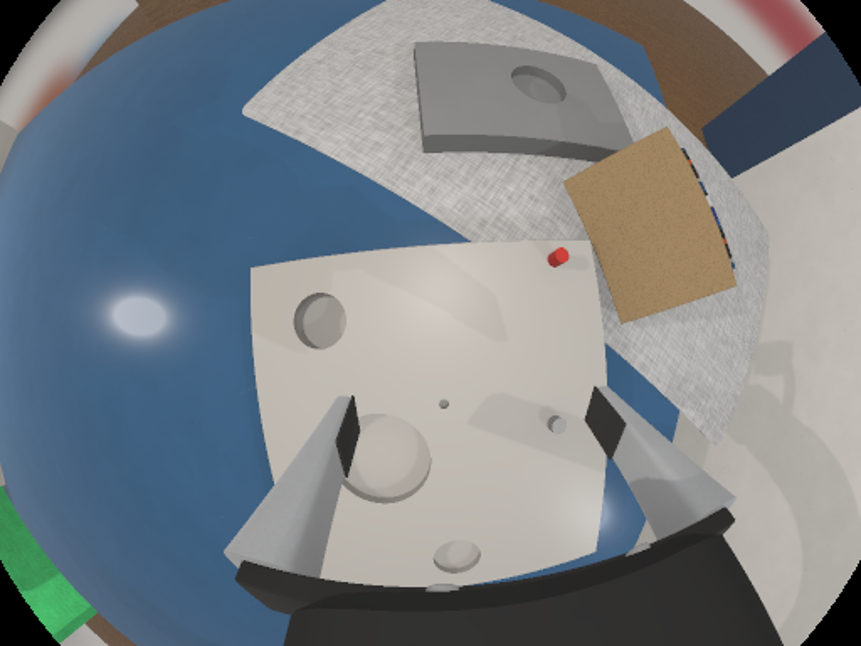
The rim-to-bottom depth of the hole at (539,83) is 10mm.
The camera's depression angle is 86°.
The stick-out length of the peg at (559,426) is 6mm.
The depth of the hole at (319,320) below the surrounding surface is 14mm.
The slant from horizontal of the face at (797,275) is 90°.
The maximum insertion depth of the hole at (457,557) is 5mm.
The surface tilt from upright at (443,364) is 90°.
